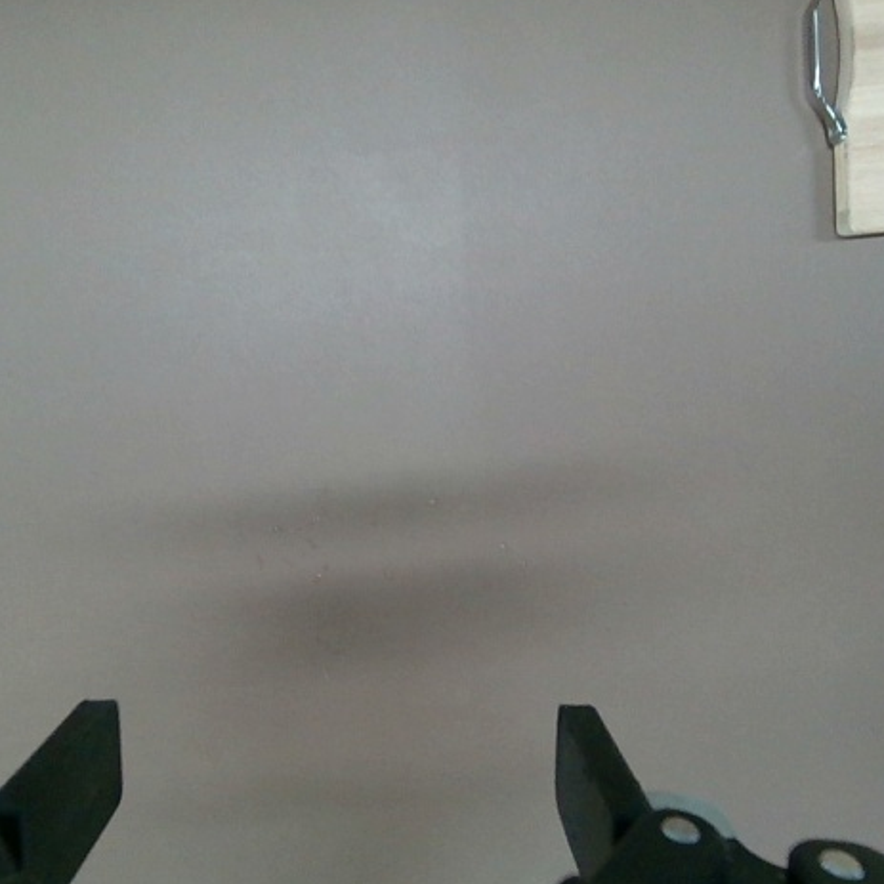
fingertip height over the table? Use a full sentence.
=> The fingertips are 35.3 centimetres off the table.
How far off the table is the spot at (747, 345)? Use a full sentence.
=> Measured up from the table, the spot at (747, 345) is at 0.0 centimetres.
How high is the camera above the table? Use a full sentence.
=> The lens's height over the table is 50.7 centimetres.
